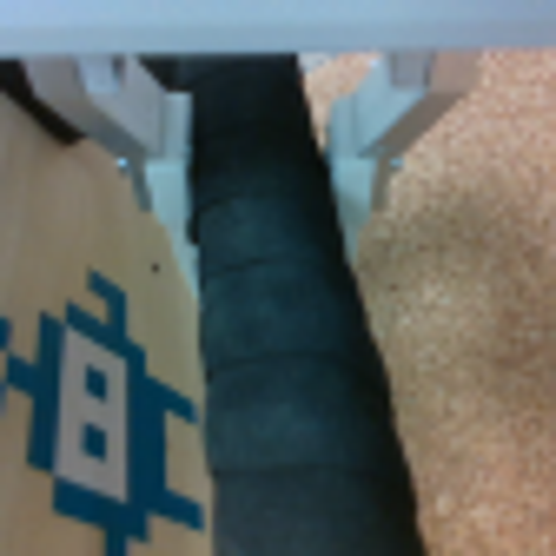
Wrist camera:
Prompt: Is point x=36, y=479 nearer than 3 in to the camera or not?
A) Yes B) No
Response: B

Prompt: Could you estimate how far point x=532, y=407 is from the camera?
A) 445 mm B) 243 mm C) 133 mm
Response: B

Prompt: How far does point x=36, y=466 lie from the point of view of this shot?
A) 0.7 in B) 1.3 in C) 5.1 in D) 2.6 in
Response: C

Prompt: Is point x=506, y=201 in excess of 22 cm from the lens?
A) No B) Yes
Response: B

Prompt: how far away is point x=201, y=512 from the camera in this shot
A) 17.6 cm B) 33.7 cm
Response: A

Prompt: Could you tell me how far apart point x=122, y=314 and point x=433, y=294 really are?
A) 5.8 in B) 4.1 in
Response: A

